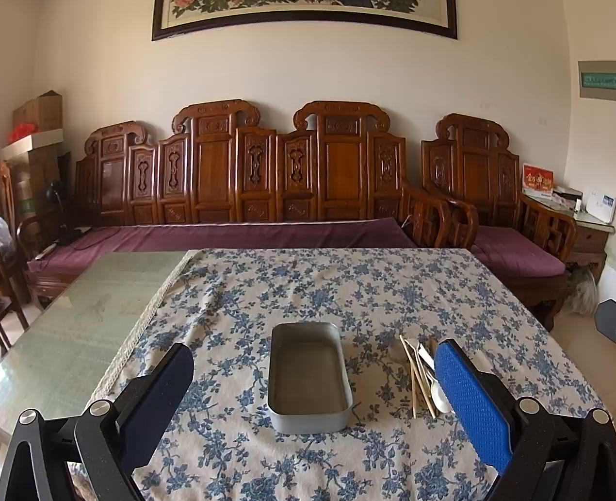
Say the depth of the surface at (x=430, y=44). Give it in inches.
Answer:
52.1 inches
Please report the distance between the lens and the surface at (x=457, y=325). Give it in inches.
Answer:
23.7 inches
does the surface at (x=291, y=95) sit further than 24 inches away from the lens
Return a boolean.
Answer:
True
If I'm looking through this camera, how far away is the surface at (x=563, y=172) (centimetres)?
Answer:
154.0 centimetres
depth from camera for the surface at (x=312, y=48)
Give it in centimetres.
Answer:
137.1 centimetres
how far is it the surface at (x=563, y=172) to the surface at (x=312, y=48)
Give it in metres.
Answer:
1.933 metres
